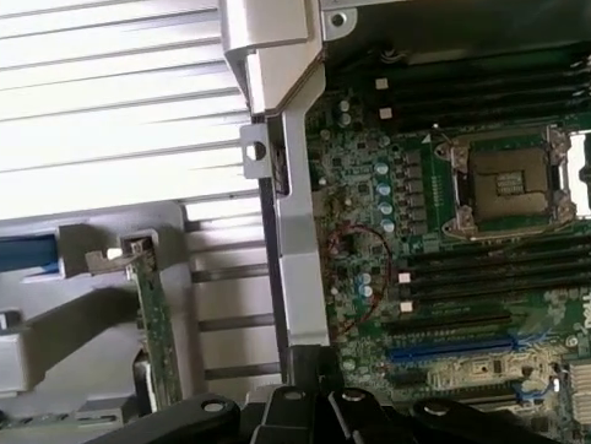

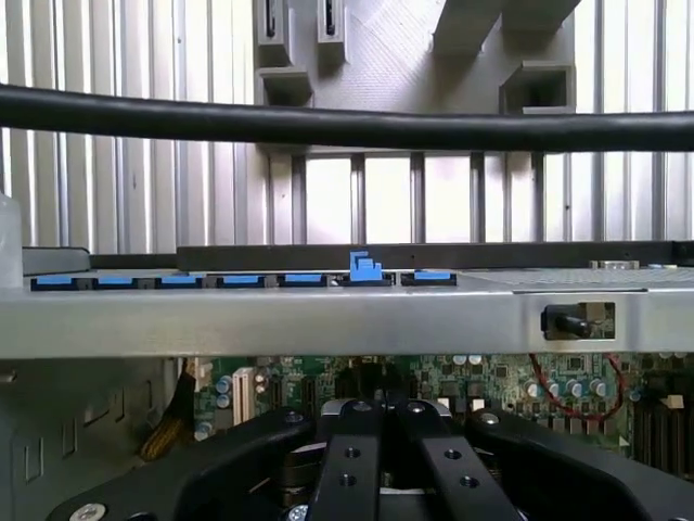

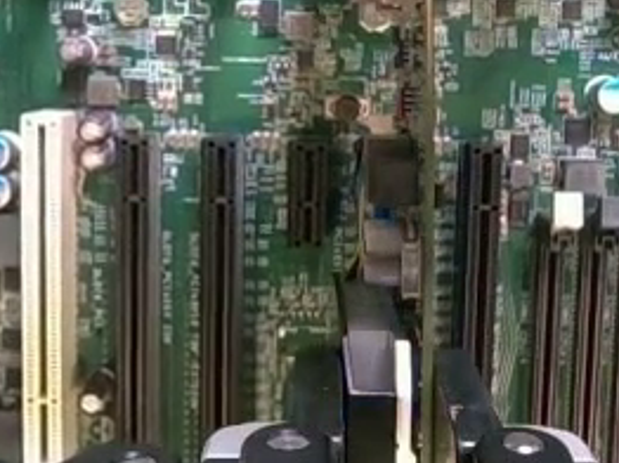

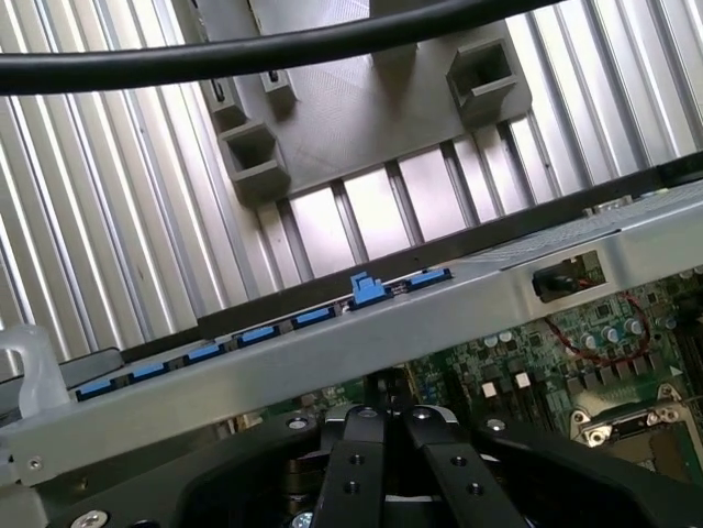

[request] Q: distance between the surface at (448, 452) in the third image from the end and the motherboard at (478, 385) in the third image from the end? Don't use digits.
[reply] One hundred eighty-five millimetres
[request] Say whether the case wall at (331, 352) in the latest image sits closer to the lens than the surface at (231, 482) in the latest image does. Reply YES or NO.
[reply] NO
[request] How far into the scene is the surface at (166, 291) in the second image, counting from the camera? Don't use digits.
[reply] One hundred twenty-four millimetres
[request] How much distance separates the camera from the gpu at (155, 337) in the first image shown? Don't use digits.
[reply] Three hundred six millimetres
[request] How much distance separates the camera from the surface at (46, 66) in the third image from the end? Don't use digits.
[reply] Two hundred eighty-five millimetres
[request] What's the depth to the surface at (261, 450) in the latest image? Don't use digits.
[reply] Ninety-six millimetres
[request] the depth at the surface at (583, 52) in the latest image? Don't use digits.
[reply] Two hundred eighty-nine millimetres
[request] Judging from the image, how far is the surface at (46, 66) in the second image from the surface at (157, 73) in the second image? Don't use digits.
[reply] Seventy-six millimetres
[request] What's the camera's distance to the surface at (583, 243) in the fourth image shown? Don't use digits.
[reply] One hundred twenty-two millimetres
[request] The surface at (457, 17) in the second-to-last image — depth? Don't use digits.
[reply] Two hundred eighteen millimetres
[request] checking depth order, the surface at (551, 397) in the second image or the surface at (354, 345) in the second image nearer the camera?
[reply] The surface at (354, 345) in the second image
